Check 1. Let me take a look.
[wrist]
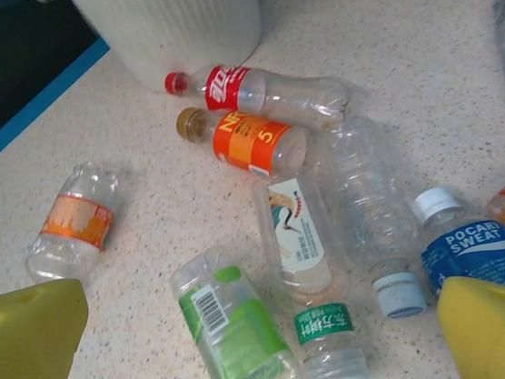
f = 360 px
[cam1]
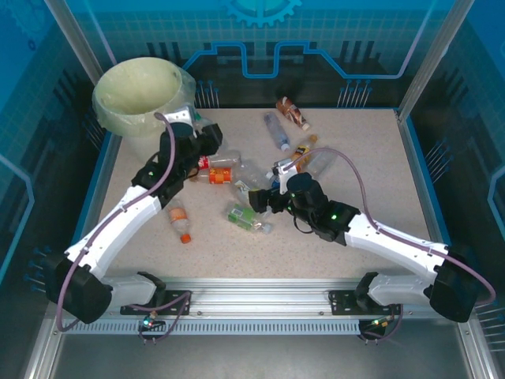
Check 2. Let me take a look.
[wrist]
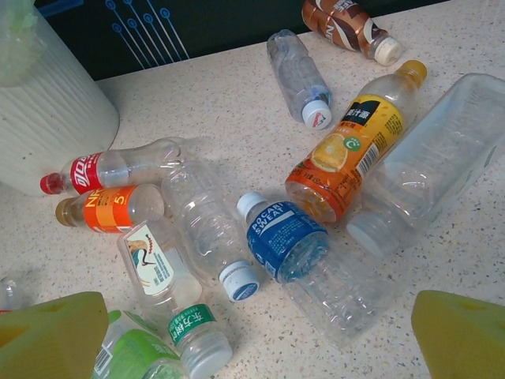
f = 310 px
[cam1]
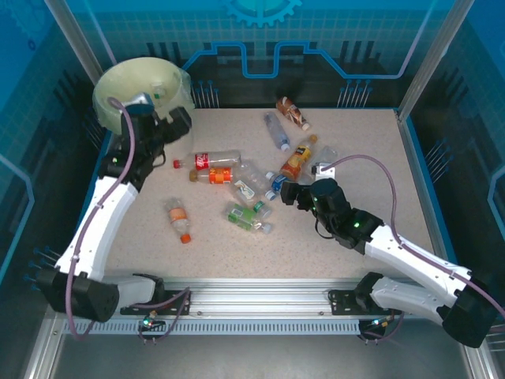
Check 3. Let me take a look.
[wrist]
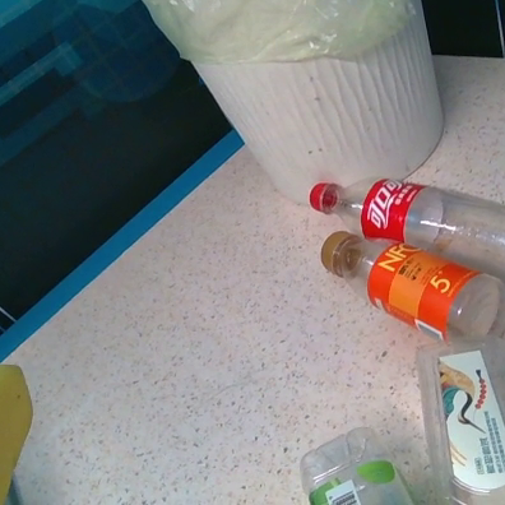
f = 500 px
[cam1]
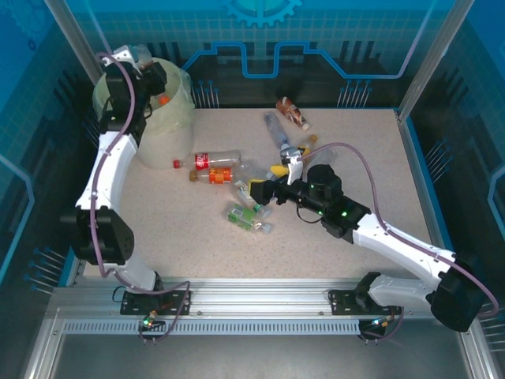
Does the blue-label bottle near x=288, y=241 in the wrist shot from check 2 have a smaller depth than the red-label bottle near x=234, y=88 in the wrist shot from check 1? Yes.
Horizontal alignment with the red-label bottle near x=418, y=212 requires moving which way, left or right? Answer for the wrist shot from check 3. right
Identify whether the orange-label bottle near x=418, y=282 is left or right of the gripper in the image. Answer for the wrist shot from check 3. right
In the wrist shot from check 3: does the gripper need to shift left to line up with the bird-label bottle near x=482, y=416 No.
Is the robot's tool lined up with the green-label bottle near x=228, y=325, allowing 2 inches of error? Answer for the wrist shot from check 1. No.
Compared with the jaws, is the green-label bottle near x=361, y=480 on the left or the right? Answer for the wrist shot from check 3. right
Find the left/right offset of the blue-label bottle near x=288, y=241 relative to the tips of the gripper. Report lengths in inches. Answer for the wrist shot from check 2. right by 1.0
